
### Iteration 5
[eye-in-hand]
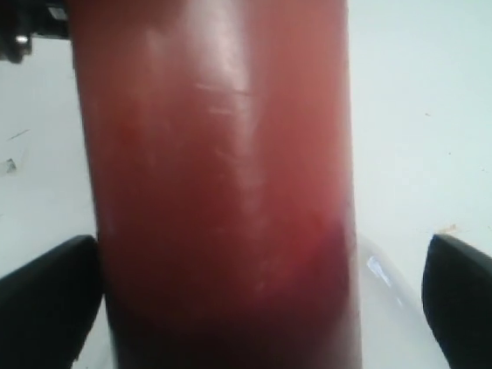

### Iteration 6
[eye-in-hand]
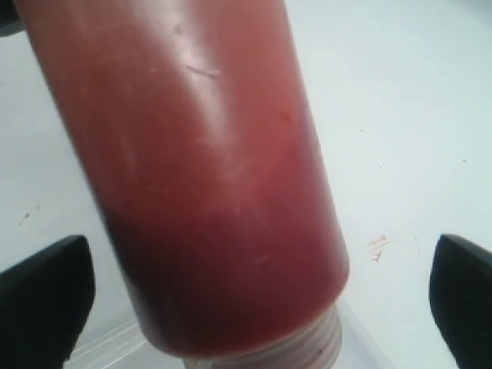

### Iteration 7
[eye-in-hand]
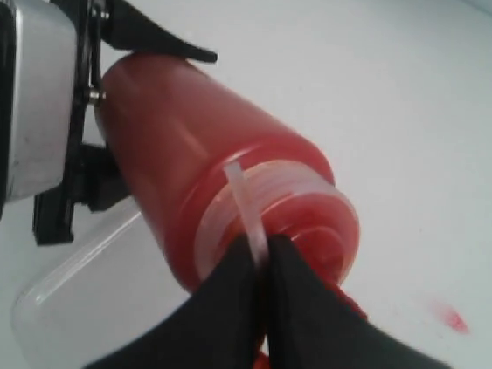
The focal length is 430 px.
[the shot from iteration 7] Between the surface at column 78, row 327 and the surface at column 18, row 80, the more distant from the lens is the surface at column 78, row 327.

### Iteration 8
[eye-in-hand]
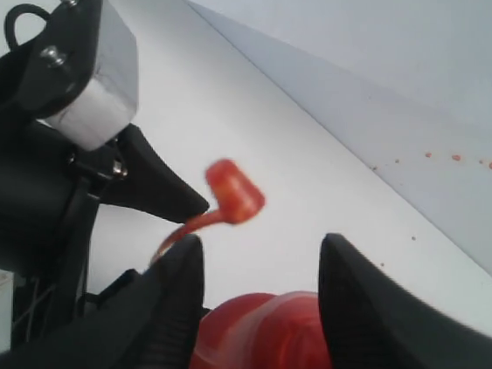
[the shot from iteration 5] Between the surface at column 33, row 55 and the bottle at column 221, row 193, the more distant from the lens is the surface at column 33, row 55.
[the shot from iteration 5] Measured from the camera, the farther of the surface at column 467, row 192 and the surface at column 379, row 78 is the surface at column 379, row 78.
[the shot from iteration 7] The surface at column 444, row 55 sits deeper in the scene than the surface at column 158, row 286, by 8.7 cm.
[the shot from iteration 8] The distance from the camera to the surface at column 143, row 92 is 41.5 cm.
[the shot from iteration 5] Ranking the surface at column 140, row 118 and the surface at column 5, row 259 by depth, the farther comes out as the surface at column 5, row 259.
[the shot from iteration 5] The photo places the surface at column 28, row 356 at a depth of 9.0 cm.
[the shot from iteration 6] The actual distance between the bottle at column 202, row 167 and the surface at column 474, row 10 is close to 46.9 cm.
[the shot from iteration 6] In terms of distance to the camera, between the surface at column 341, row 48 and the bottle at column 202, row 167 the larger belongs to the surface at column 341, row 48.
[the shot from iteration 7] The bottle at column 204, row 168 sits 13.4 cm from the camera.
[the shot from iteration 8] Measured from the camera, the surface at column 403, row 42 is 26.9 cm away.
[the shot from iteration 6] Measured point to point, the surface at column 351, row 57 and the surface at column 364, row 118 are 8.8 cm apart.
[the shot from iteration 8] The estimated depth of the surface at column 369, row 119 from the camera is 41.5 cm.
